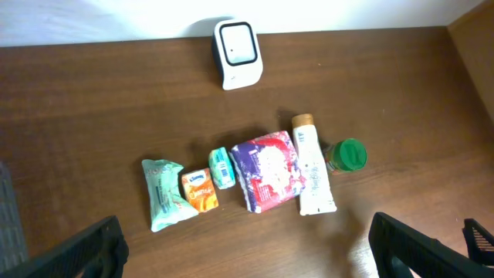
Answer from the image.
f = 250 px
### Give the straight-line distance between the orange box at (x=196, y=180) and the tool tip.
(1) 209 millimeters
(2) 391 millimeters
2

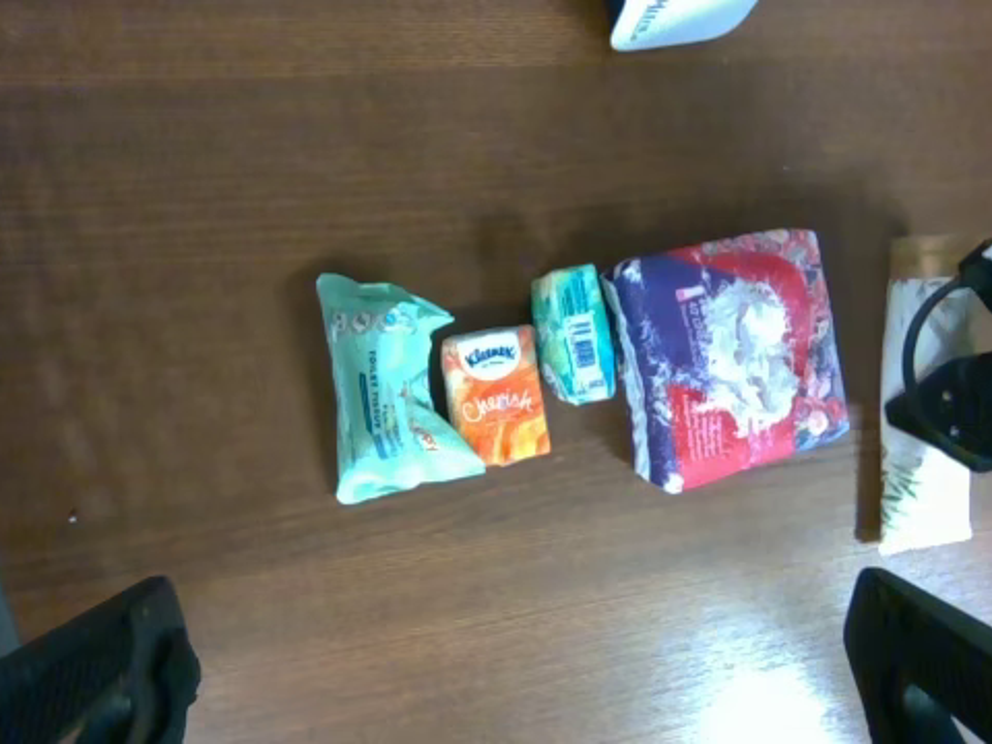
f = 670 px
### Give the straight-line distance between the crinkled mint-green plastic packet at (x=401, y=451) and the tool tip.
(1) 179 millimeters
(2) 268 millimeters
2

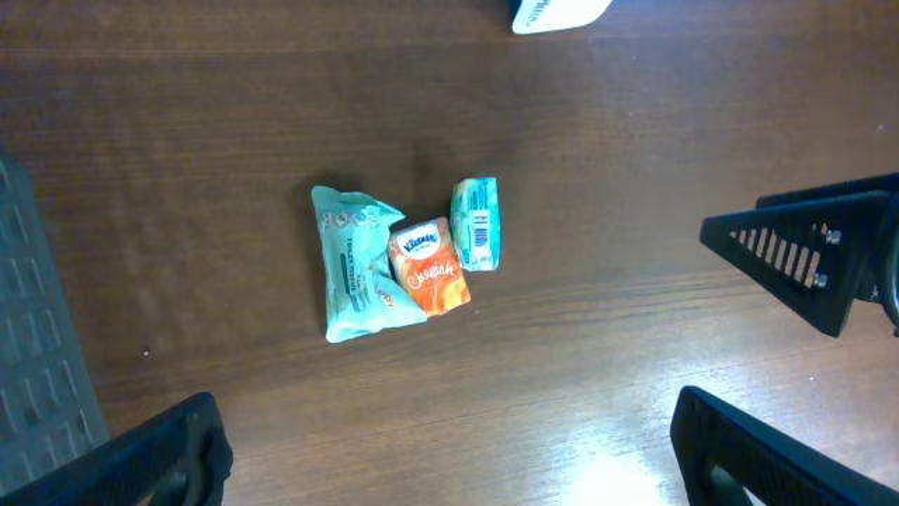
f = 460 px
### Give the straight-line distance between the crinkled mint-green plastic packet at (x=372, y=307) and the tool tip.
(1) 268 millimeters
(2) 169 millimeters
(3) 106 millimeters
1

